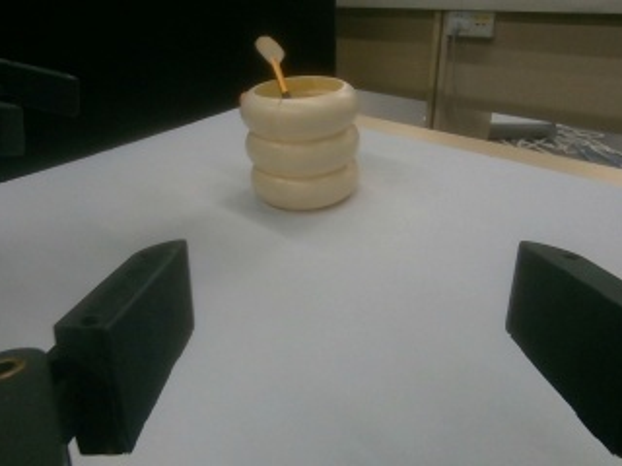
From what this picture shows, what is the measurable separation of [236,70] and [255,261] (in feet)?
2.367

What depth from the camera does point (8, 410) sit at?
0.054 m

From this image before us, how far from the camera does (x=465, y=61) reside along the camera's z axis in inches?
53.79

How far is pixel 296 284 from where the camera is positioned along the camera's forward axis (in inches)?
11.55

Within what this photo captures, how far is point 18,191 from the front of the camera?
1.435 feet

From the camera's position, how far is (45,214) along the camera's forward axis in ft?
1.289

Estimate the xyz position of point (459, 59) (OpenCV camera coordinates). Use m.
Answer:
(0.485, -0.567, 1.371)

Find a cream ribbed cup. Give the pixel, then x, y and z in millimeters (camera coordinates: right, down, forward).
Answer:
[300, 142], at (-8, -73, 341)

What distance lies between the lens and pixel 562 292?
8.3cm

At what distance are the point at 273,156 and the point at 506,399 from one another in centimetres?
24.2

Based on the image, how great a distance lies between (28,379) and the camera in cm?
6.0

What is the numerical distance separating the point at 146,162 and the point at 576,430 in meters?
0.465

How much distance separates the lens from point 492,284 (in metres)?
0.281

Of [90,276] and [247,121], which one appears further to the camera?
[247,121]

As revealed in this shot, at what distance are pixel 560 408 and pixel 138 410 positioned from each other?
0.670 feet

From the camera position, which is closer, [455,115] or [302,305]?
[302,305]

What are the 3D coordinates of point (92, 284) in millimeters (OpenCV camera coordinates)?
(-157, 37, 303)

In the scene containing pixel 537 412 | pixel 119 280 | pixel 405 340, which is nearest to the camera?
pixel 119 280
